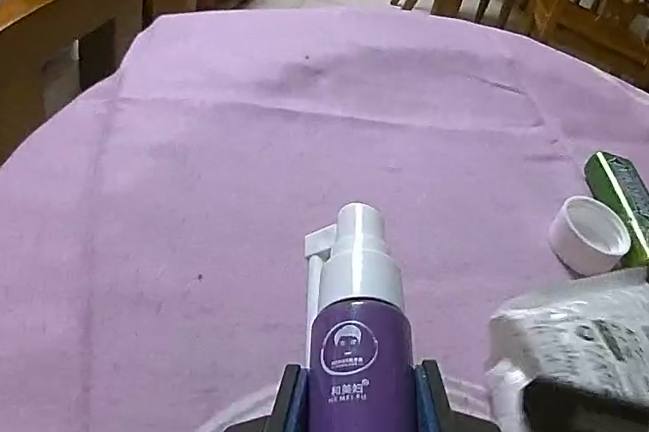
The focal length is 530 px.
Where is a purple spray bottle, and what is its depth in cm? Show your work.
Pixel: (362, 416)
Edge pixels: (308, 406), (416, 406)
Size in pixels = 416 - 308 = 108 px
Actual size ≈ 2.2 cm
Depth = focal length * actual size / size in pixels = 530 * 2.2 / 108 = 10.8 cm
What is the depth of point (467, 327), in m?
0.186
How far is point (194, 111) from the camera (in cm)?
23.0
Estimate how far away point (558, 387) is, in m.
0.123
